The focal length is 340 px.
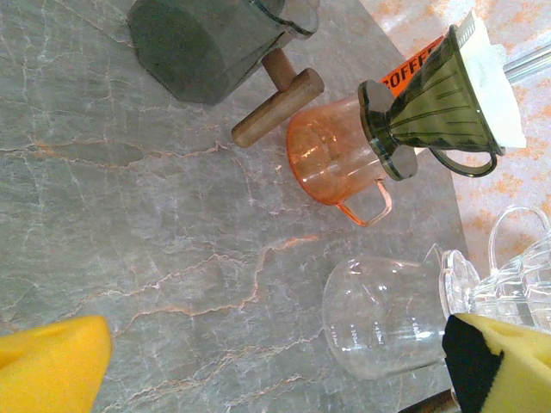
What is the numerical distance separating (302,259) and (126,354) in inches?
6.75

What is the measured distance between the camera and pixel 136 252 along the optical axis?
20.1 centimetres

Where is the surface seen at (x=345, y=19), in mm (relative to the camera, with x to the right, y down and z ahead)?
(124, -313, 559)

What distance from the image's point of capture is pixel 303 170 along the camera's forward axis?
1.027 feet

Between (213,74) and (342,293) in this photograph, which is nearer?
(213,74)

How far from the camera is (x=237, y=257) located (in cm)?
25.6

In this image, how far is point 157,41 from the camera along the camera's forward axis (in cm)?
22.8

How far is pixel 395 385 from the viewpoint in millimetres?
370

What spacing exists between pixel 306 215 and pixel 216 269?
4.93 inches

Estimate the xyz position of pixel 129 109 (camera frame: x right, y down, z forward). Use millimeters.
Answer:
(-94, -65, 223)

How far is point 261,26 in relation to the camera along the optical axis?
0.20 m

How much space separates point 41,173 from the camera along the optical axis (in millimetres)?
176

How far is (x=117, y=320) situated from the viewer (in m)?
0.18

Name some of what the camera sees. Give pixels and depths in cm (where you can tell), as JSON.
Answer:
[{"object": "wooden handle", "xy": [277, 107], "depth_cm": 23.5}, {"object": "orange glass jug", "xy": [331, 158]}, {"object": "dark pot", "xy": [202, 44], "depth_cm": 21.9}, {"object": "clear glass jug", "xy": [379, 319]}]

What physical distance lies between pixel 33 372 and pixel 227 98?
10.34 inches

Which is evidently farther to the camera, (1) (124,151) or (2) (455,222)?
(2) (455,222)

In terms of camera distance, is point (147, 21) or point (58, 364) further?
point (147, 21)

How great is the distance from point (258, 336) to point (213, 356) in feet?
0.14
